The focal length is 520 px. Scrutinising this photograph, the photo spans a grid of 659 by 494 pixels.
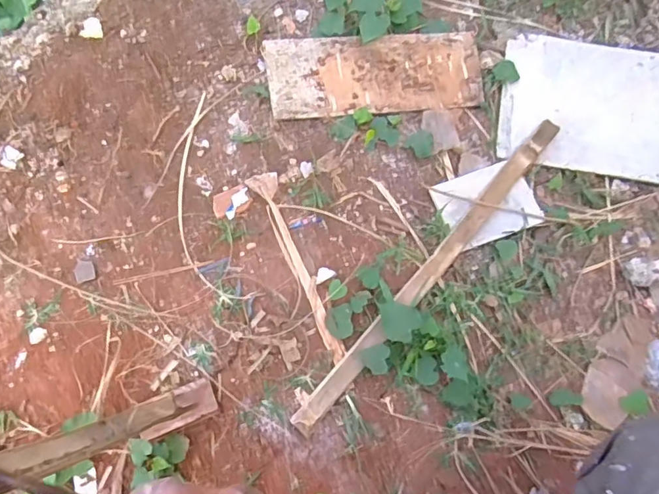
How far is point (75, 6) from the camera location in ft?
2.778

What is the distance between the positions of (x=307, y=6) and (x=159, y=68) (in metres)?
0.279

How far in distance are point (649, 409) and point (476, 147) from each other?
0.481 meters

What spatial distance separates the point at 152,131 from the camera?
828mm

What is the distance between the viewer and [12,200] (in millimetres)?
790

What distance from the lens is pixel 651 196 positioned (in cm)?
92.2

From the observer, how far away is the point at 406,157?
0.893 meters

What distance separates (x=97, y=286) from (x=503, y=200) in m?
0.649

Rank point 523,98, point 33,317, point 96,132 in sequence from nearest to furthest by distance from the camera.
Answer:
point 33,317
point 96,132
point 523,98

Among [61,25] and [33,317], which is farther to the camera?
[61,25]

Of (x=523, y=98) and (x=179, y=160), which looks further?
(x=523, y=98)

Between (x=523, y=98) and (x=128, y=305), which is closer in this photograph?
(x=128, y=305)

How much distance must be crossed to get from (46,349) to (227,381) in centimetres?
26.5

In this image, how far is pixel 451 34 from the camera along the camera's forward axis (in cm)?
91.3

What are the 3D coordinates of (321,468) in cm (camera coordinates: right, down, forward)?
(-1.2, 31.5, 74.0)

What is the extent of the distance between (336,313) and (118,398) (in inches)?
13.28

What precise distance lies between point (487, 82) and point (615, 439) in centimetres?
61.9

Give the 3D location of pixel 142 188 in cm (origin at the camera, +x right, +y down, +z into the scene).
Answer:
(-30.0, -9.3, 81.3)

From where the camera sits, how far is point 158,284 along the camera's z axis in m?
0.783

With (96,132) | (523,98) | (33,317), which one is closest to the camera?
(33,317)

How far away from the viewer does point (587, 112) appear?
917 millimetres

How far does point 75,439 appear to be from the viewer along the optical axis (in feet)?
1.425

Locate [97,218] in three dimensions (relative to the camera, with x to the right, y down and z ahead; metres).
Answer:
(-0.365, -0.045, 0.795)
